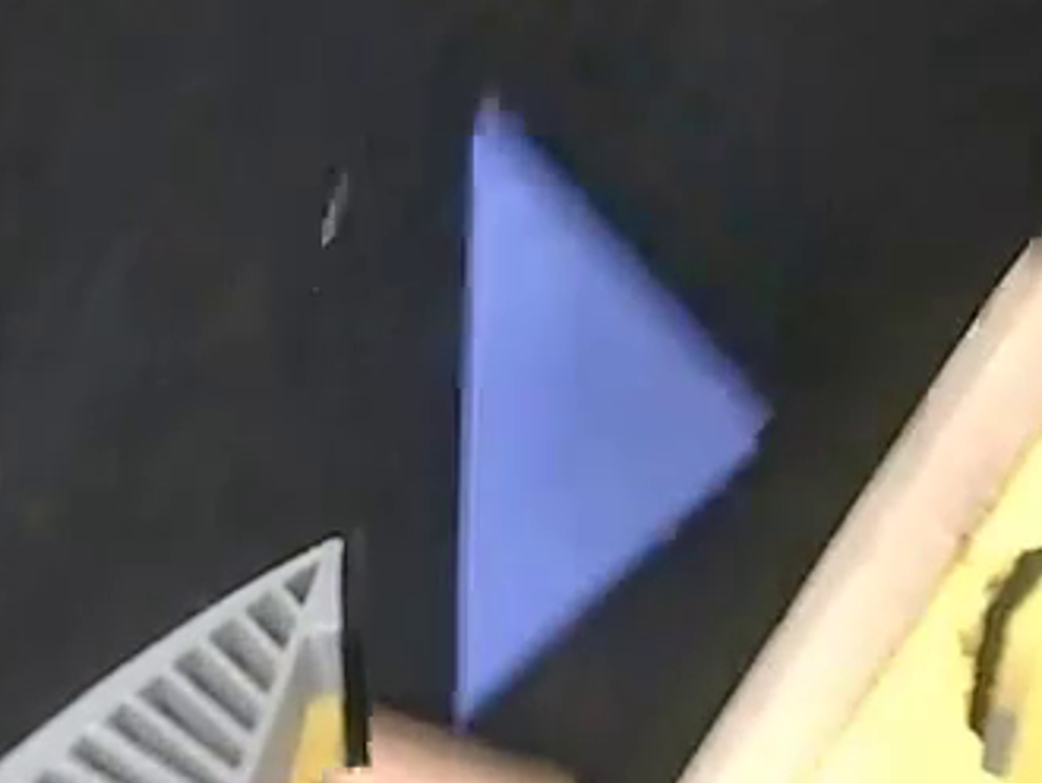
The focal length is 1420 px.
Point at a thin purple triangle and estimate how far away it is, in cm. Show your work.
Location: (569, 408)
Opposite edges: (458, 408), (768, 414)
Span in the image = √((768 − 458)² + (414 − 408)²) = 310 px
True span ≈ 3.9 cm
Distance from the camera = focal length × true span / span in the image = 1420 × 3.9 / 310 = 17.9 cm
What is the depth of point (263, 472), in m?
0.18
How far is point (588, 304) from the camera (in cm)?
17.4
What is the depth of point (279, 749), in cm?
10.4
